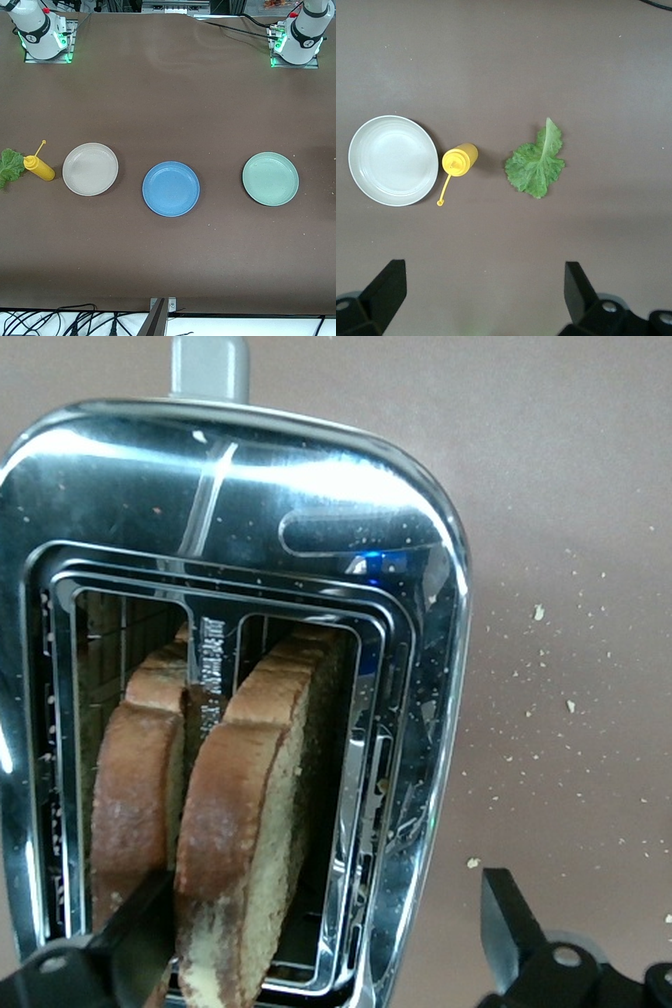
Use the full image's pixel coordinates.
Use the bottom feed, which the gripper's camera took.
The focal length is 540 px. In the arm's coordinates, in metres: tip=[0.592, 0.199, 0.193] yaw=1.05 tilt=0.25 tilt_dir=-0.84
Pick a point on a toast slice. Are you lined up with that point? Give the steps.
Toast slice: pixel (249, 812)
Spot straight below the gripper: (340, 842)
Gap right in the image ≈ -0.016 m
Gap up in the image ≈ 0.038 m
Image right, in the arm's axes = (cos(yaw), sin(yaw)) = (cos(1.05), sin(1.05)) = (0.498, 0.867)
Image up, in the arm's axes = (-sin(yaw), cos(yaw)) = (-0.867, 0.498)
Move = gap right · image right + gap up · image up = -0.016 · (0.498, 0.867) + 0.038 · (-0.867, 0.498) = (-0.041, 0.005) m
New position = tip + move = (0.592, 0.199) + (-0.041, 0.005) = (0.551, 0.204) m
Distance to move = √((-0.041)² + 0.005²) = 0.041 m
Lined up (within 0.02 m)? 0.041 ≥ 0.02, so no
